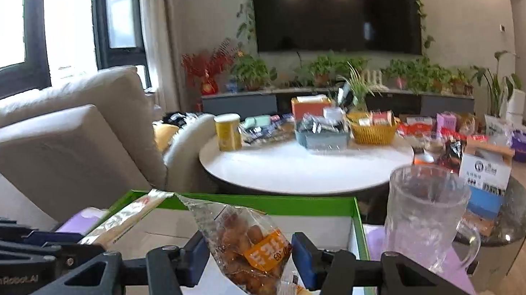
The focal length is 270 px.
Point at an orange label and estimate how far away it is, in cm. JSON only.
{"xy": [266, 254], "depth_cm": 12.0}
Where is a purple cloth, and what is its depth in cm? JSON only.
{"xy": [375, 237], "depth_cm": 29.8}
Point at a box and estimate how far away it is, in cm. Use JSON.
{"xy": [479, 165], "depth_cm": 46.9}
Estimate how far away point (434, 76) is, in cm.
197.1
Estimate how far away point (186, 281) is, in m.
0.092
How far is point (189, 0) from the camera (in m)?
2.159
